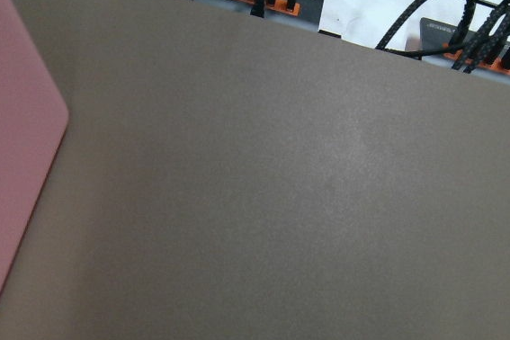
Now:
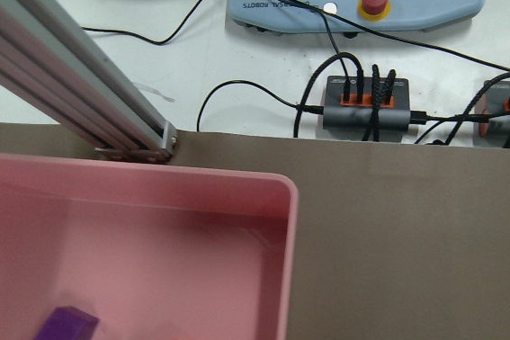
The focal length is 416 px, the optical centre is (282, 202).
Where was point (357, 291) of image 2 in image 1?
[164, 253]
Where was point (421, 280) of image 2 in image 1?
[282, 248]
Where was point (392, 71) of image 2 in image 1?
out of view
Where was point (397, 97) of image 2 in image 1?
[304, 7]
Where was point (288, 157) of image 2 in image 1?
[93, 6]
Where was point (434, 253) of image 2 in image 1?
[313, 206]
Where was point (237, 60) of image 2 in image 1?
out of view
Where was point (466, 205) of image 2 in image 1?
[375, 139]
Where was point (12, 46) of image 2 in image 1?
out of view
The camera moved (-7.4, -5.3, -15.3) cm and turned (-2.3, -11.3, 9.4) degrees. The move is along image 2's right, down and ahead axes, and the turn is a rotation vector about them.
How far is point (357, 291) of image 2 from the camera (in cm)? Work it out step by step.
Match in image 1: (164, 253)
Lens distortion: small
Without the rotation = (164, 253) rotated by (2.3, 11.3, -9.4) degrees = (257, 246)
Shift in x = 257 − 357 = -100 px
Pixels from centre = 257 − 282 = -25 px
Depth = (focal length × move right − pixels from centre × move ahead) / shift = (416 × (-7.4) − (-25) × (-15.3)) / (-100) = (-3078.4 − 382.5) / (-100) = -3460.9 / (-100) = 34.6 cm
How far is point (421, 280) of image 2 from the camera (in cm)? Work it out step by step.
Match in image 1: (282, 248)
Lens distortion: small
Without the rotation = (282, 248) rotated by (2.3, 11.3, -9.4) degrees = (371, 225)
Shift in y = 225 − 280 = -55 px
Pixels from centre = 225 − 202 = 23 px
Depth = (focal length × move down − pixels from centre × move ahead) / shift = (416 × (-5.3) − 23 × (-15.3)) / (-55) = (-2204.8 − (-351.9)) / (-55) = -1852.9 / (-55) = 33.7 cm
